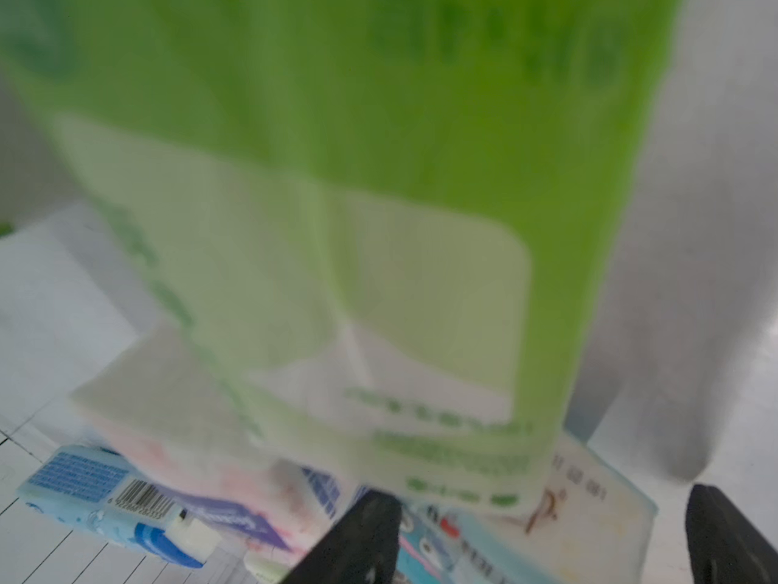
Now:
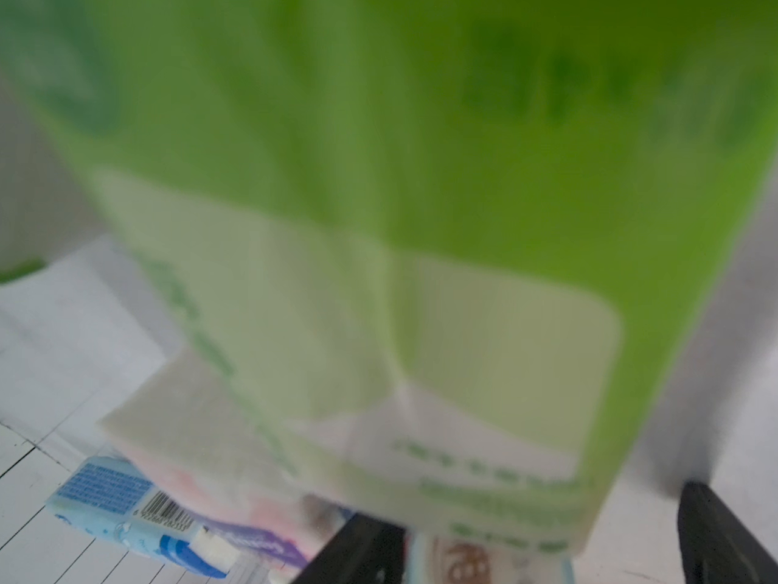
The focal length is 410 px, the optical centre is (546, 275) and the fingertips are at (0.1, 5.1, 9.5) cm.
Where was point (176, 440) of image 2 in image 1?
[147, 413]
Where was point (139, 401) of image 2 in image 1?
[110, 374]
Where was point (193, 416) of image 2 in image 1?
[160, 389]
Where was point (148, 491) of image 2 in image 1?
[123, 480]
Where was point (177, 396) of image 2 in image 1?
[148, 369]
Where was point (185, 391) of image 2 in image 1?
[156, 364]
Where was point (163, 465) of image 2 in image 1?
[132, 437]
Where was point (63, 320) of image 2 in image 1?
[34, 300]
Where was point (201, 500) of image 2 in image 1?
[170, 472]
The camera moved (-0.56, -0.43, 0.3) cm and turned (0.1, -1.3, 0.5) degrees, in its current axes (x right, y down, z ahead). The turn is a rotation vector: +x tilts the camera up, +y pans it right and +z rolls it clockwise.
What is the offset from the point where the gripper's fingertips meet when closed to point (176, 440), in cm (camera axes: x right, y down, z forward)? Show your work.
Match in image 1: (147, 413)
Lens distortion: small
Without the rotation = (147, 413) rotated by (-0.1, 1.3, -0.5) degrees = (166, 414)
Shift in y = 414 - 440 = -26 px
Pixels from centre = 414 - 275 = 139 px
Depth = (focal length · move down - pixels from centre · move ahead) / shift = (410 · (-0.43) - 139 · 0.3) / (-26) = (-176.3 - 41.7) / (-26) = -218 / (-26) = 8.4 cm
Right of the camera ≈ -7.6 cm
Down from the camera ≈ 3.2 cm
From the fingertips = (right, down, depth) - fingertips = (-7.6, 3.2, 8.4) - (0.1, 5.1, 9.5) = (-7.7, -1.9, -1.1) cm
Would the fingertips close on that exact spot? no
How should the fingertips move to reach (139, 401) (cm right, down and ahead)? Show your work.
Match in image 1: (110, 374)
Lens distortion: small
Without the rotation = (110, 374) rotated by (-0.1, 1.3, -0.5) degrees = (130, 376)
Shift in y = 376 - 401 = -25 px
Pixels from centre = 376 - 275 = 101 px
Depth = (focal length · move down - pixels from centre · move ahead) / shift = (410 · (-0.43) - 101 · 0.3) / (-25) = (-176.3 - 30.3) / (-25) = -206.6 / (-25) = 8.3 cm
Right of the camera = (x - centre x) · depth / focal length = (139 - 546) · 8.3 / 410 = -8.2 cm
Down from the camera = (y - centre y) · depth / focal length = (401 - 275) · 8.3 / 410 = 2.6 cm
From the fingertips = (right, down, depth) - fingertips = (-8.2, 2.6, 8.3) - (0.1, 5.1, 9.5) = (-8.3, -2.5, -1.2) cm
Would the fingertips close on that exact spot? no
